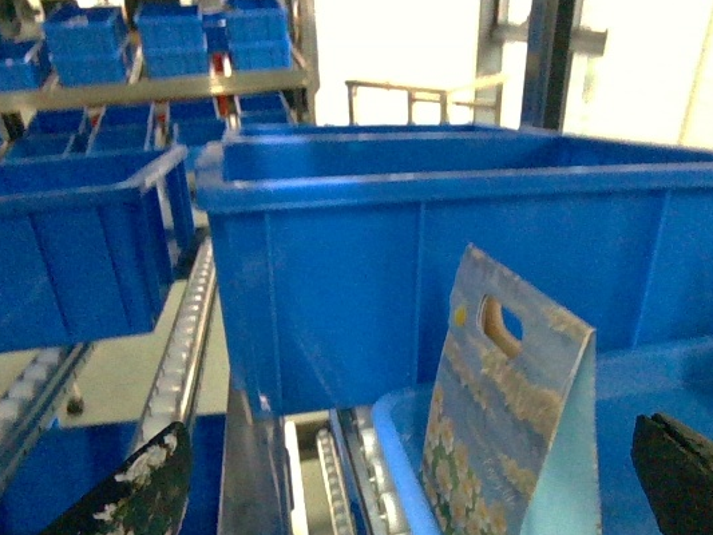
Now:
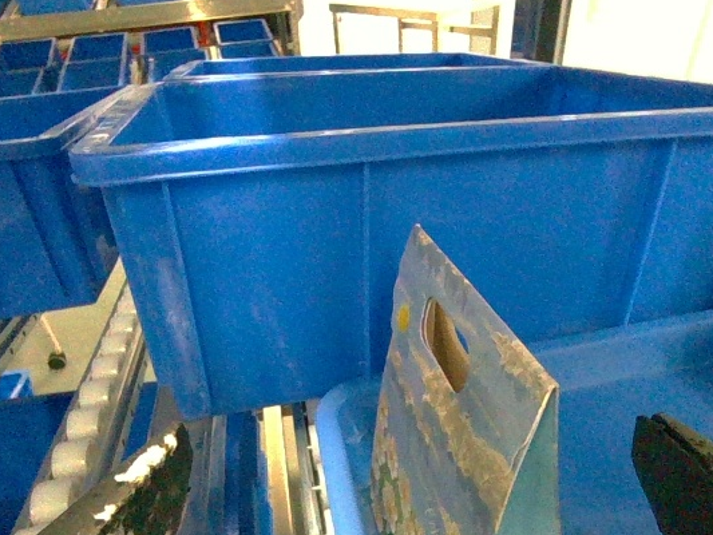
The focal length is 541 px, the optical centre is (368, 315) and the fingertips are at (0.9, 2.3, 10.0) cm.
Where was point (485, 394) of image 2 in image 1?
[537, 352]
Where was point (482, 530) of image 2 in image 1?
[537, 454]
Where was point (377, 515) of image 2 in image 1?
[431, 492]
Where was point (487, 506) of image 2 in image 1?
[541, 434]
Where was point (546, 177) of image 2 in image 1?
[564, 218]
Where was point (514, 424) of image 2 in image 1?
[561, 365]
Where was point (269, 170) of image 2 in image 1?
[349, 204]
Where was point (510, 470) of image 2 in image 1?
[559, 398]
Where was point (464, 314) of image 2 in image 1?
[517, 300]
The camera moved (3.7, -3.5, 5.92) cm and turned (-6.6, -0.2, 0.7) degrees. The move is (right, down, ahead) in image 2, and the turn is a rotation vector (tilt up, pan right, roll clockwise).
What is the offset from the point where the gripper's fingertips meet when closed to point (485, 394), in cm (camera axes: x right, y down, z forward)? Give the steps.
In image 1: (537, 352)
Lens distortion: small
Without the rotation = (537, 352) rotated by (6.6, 0.2, -0.7) degrees = (539, 288)
Shift in y = 288 - 394 = -106 px
Pixels from centre = 288 - 315 = -27 px
Depth = (focal length * move down - pixels from centre * move ahead) / shift = (541 * (-3.5) - (-27) * 5.92) / (-106) = (-1893.5 - (-159.84)) / (-106) = -1733.66 / (-106) = 16.4 cm
Right of the camera = (x - centre x) * depth / focal length = (485 - 368) * 16.4 / 541 = 3.5 cm
Down from the camera = (y - centre y) * depth / focal length = (394 - 315) * 16.4 / 541 = 2.4 cm
Offset = (right, down, depth) - fingertips = (3.5, 2.4, 16.4) - (0.9, 2.3, 10.0) = (2.6, 0.1, 6.4) cm
Between the fingers? no
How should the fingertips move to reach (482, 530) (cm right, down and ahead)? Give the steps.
In image 1: (537, 454)
Lens distortion: small
Without the rotation = (537, 454) rotated by (6.6, 0.2, -0.7) degrees = (537, 387)
Shift in y = 387 - 530 = -143 px
Pixels from centre = 387 - 315 = 72 px
Depth = (focal length * move down - pixels from centre * move ahead) / shift = (541 * (-3.5) - 72 * 5.92) / (-143) = (-1893.5 - 426.24) / (-143) = -2319.74 / (-143) = 16.2 cm
Right of the camera = (x - centre x) * depth / focal length = (482 - 368) * 16.2 / 541 = 3.4 cm
Down from the camera = (y - centre y) * depth / focal length = (530 - 315) * 16.2 / 541 = 6.4 cm
Offset = (right, down, depth) - fingertips = (3.4, 6.4, 16.2) - (0.9, 2.3, 10.0) = (2.5, 4.1, 6.2) cm
Between the fingers? no
